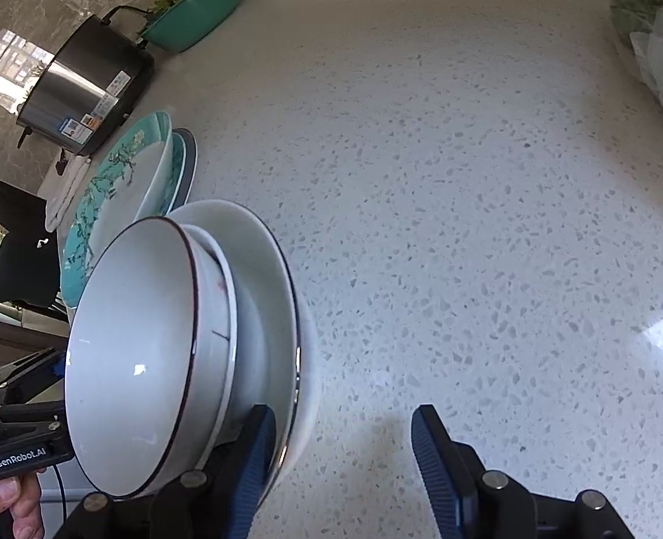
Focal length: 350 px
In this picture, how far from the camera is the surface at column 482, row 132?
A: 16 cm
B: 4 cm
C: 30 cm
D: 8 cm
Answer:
A
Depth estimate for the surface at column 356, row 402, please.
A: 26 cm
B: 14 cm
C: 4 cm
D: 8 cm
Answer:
B
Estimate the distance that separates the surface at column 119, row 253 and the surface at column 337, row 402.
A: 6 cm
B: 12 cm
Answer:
B
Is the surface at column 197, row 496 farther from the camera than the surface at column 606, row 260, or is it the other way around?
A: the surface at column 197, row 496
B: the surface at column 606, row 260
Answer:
B
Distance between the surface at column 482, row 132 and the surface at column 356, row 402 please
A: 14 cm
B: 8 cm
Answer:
A
